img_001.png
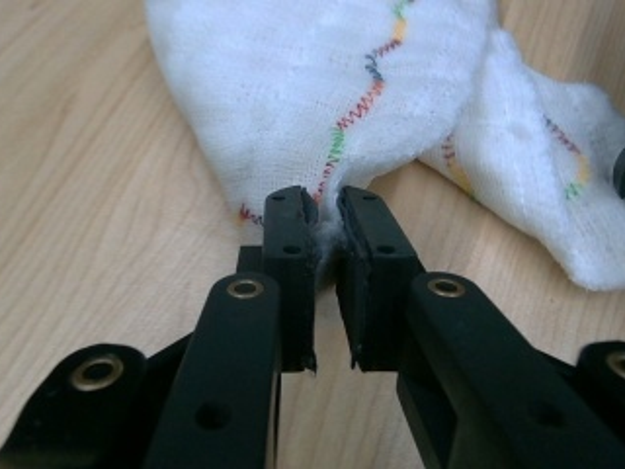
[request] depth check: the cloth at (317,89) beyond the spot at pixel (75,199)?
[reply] No.
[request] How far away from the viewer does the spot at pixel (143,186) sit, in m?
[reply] Approx. 0.158 meters.
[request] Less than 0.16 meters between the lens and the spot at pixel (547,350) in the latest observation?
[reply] Yes.
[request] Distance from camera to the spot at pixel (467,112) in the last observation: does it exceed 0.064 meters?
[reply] Yes.
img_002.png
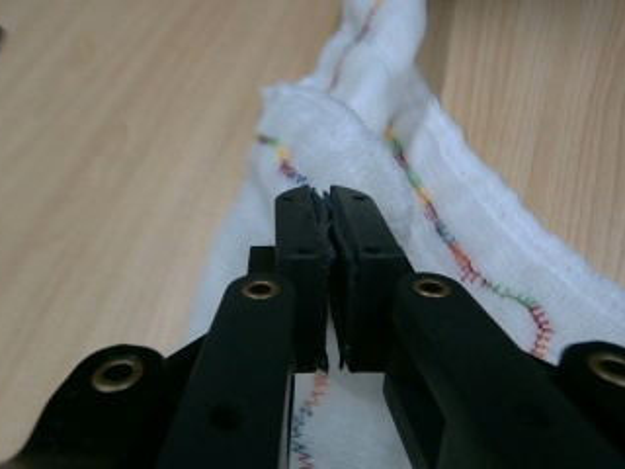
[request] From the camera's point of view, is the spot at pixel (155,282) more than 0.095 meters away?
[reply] Yes.
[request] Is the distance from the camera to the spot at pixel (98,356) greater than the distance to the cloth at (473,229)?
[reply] No.
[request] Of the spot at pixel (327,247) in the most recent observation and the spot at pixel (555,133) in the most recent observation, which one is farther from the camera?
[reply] The spot at pixel (555,133) in the most recent observation.
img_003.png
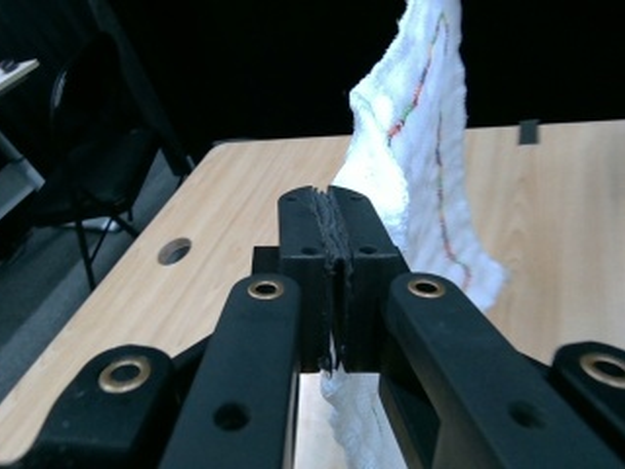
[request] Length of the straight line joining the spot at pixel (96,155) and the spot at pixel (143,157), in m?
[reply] Approx. 0.177 meters.
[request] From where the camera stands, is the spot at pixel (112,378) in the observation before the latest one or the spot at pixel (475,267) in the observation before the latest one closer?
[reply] The spot at pixel (112,378) in the observation before the latest one.
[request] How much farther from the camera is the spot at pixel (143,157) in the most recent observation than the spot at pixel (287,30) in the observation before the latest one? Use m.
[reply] 1.172 meters.
